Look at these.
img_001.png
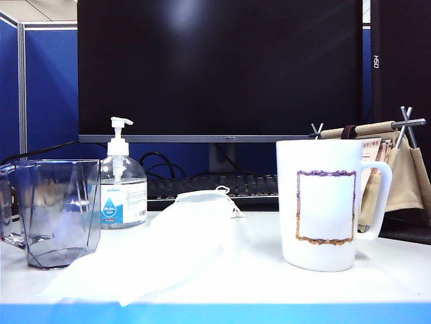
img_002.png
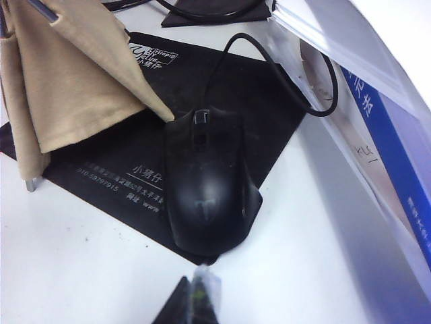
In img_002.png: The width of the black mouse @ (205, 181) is 5.7 cm.
